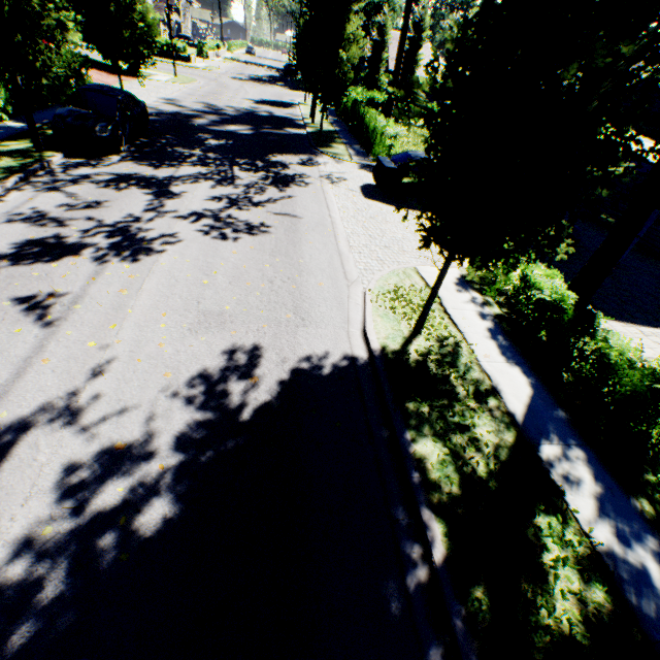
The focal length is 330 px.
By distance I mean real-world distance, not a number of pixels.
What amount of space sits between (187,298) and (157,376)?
79.9 inches

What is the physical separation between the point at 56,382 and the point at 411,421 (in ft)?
16.9

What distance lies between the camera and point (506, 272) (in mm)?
7742

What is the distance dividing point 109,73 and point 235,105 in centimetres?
935

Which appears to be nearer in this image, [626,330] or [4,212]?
[4,212]

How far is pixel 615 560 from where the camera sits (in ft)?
13.1

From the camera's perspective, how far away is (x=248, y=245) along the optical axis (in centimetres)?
850

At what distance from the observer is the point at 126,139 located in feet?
41.2

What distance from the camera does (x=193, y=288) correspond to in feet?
22.3

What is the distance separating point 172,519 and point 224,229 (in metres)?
7.28

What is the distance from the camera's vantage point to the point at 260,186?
12.0 metres

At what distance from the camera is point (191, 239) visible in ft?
27.1

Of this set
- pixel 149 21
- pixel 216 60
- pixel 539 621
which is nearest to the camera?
pixel 539 621

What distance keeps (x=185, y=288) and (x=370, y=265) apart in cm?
461

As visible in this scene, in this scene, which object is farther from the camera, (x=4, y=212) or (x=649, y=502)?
(x=4, y=212)

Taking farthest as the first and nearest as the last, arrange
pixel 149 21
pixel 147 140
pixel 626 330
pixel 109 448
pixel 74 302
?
pixel 149 21
pixel 147 140
pixel 626 330
pixel 74 302
pixel 109 448

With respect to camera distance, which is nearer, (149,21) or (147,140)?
(147,140)

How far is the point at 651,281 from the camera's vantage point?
11.5 metres

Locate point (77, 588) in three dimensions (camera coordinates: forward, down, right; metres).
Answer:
(3.07, 2.40, -2.34)

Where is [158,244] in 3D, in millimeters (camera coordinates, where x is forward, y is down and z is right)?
(7812, -2014, -4065)

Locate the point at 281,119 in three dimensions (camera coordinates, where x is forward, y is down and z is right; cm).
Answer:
(2292, -1465, -340)

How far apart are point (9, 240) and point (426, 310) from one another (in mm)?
8807

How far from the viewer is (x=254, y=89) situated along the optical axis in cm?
3253
